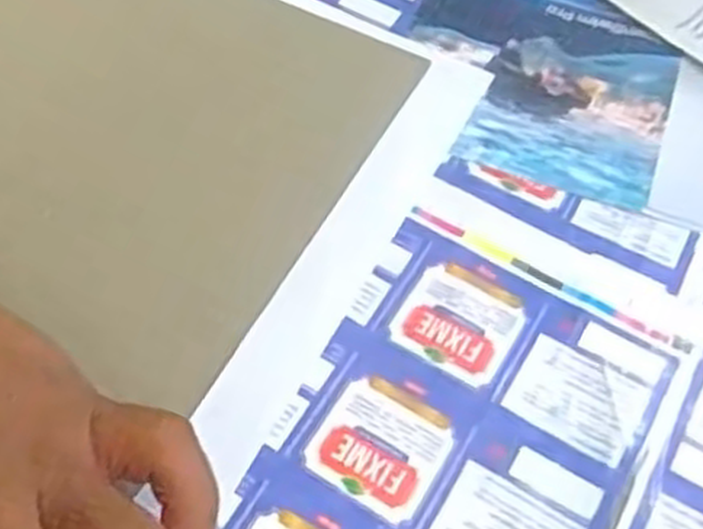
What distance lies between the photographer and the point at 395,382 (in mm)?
287

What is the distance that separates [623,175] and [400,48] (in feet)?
0.315

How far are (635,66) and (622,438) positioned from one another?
0.506 ft

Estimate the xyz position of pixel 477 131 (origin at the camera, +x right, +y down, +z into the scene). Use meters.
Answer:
(0.046, -0.049, 0.341)

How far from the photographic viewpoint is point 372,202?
31.4 centimetres

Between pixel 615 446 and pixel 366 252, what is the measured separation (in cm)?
9.6

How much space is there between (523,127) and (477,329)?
8.8 centimetres

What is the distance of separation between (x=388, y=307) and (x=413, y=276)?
1.5cm

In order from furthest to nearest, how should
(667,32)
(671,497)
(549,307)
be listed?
(667,32) > (549,307) > (671,497)

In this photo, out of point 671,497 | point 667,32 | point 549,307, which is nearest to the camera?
point 671,497

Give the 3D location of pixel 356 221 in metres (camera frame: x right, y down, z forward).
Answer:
(0.002, -0.015, 0.311)

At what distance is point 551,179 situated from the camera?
0.332 metres

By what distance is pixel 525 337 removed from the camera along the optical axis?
29.9 cm

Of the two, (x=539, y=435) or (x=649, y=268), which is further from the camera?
(x=649, y=268)

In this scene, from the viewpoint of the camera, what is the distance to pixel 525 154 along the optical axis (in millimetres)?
338

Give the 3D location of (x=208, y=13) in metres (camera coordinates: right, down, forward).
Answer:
(-0.061, -0.107, 0.387)

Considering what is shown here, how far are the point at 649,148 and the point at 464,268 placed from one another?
3.46 inches

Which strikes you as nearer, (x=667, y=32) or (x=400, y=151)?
(x=400, y=151)

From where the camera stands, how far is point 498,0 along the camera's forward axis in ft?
1.238

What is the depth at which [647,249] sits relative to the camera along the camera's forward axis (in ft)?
1.045

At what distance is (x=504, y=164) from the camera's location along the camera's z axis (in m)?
0.335

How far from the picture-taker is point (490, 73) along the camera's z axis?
1.168 feet

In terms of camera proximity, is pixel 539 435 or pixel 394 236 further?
pixel 394 236
